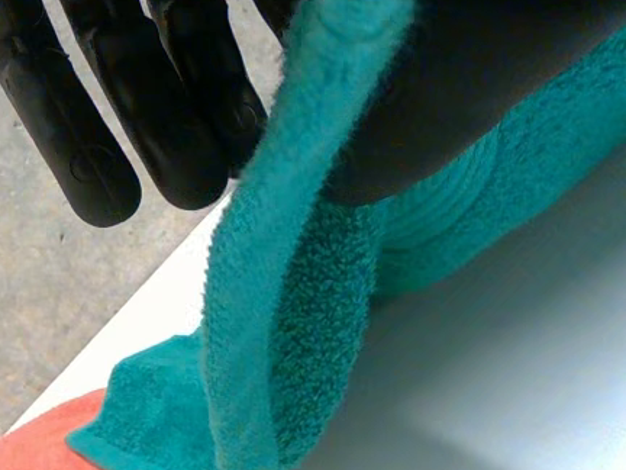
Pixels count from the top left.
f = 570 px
Range to the spot at pixel column 549, row 277? A rough figure will do.
254 millimetres from the camera.

Measure the spot at pixel column 549, row 277 to the spot at pixel column 0, row 258, straight line. A rough figure will do.
Around 500 millimetres, point to point.

Now find how far the spot at pixel column 113, row 331 is from the spot at pixel column 3, row 450. A rough figure will do.
About 231 millimetres apart.

In this picture, how far from the camera is the spot at pixel column 32, row 199? A rough figure will do.
It's about 550 millimetres away.

How far back from the lens is the spot at pixel column 113, row 331? A rough figure will do.
569 millimetres.

depth of the spot at pixel column 0, row 258
A rough figure will do.
Approximately 539 millimetres.

I'd like the distance from the camera to the spot at pixel column 3, row 450. A rough figure will do.
341 millimetres or so.

Give the depth of the spot at pixel column 6, row 121 relative to the camera. A rough figure will do.
I'd estimate 531 millimetres.

